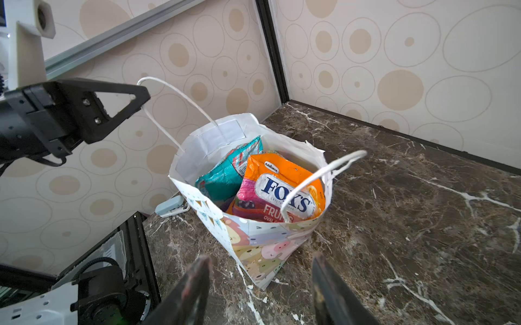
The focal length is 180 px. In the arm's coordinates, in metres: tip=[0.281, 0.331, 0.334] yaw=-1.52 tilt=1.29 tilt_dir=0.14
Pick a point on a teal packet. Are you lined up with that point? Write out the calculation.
Teal packet: pixel (218, 184)
Spot straight below the gripper: below the picture
Gap right in the picture ≈ -0.095 m
Gap up in the picture ≈ 0.146 m
Picture right, in the arm's axes = (cos(yaw), sin(yaw)) = (cos(-1.52), sin(-1.52)) = (0.051, -0.999)
Picture up, in the arm's axes = (-sin(yaw), cos(yaw)) = (0.999, 0.051)
Move = gap right × picture right + gap up × picture up = -0.095 × (0.051, -0.999) + 0.146 × (0.999, 0.051) = (0.141, 0.102) m
New position = tip + move = (0.281, 0.331) + (0.141, 0.102) = (0.422, 0.433) m
Distance to move = √(0.141² + 0.102²) = 0.174 m
Lined up (within 0.02 m)? 0.174 ≥ 0.02, so no
